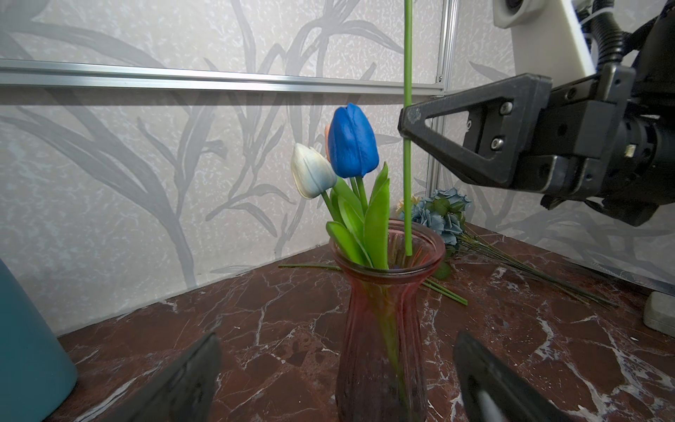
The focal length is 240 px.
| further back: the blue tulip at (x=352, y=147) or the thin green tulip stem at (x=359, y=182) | thin green tulip stem |
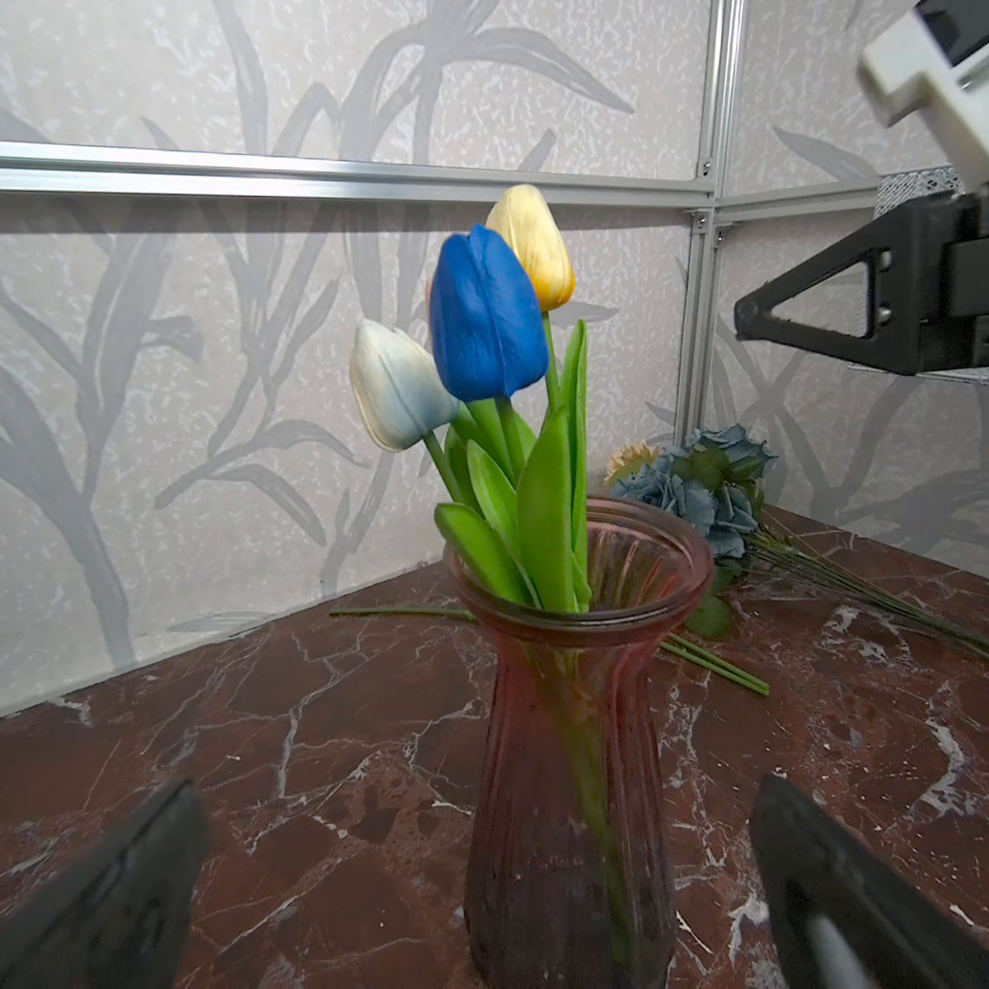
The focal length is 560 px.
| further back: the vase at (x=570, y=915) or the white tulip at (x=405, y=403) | vase |
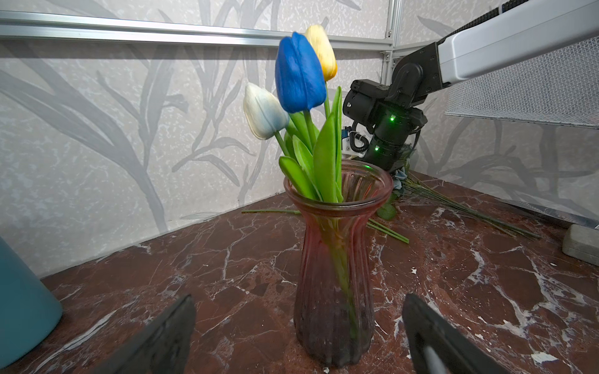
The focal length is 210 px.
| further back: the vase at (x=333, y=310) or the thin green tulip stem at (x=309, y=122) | vase |
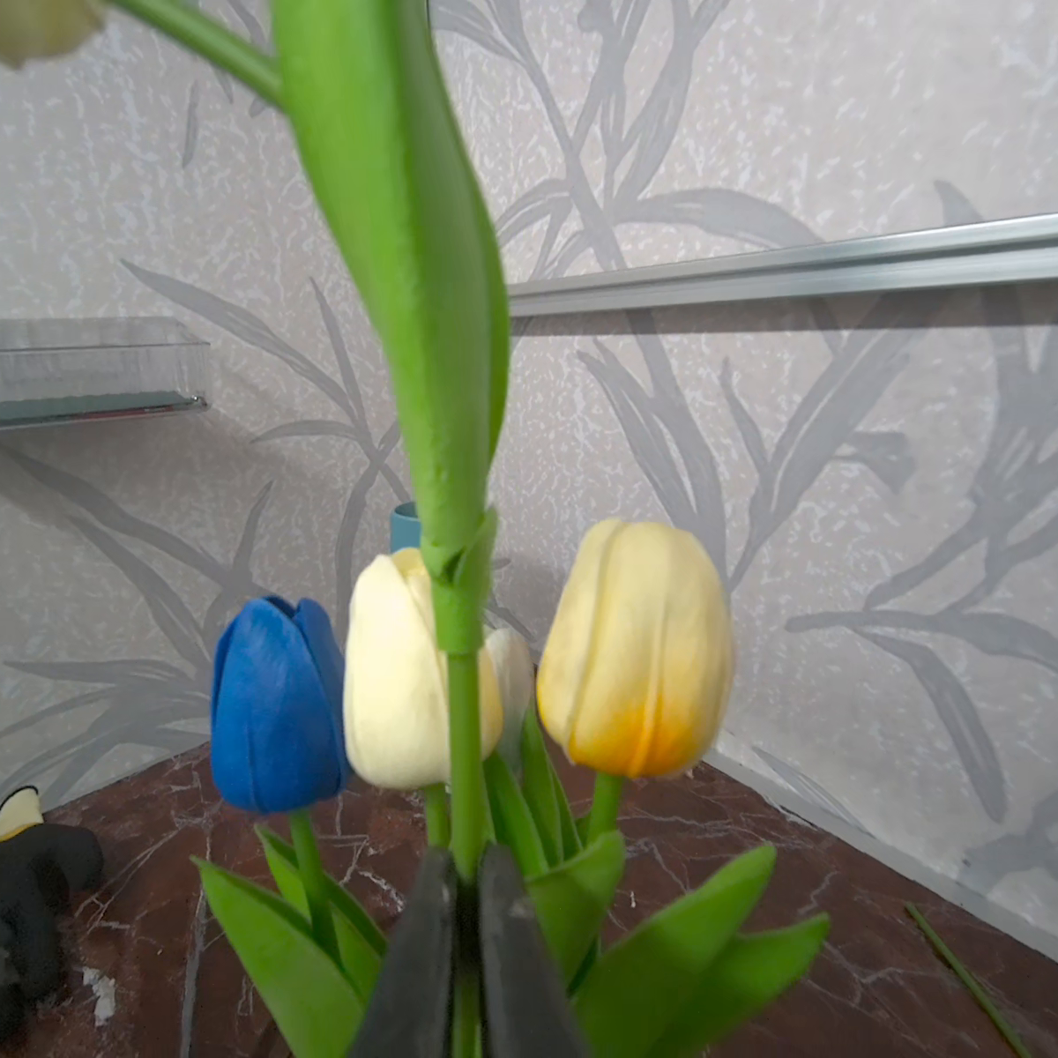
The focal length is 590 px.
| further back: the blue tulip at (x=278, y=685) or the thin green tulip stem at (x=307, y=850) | thin green tulip stem |
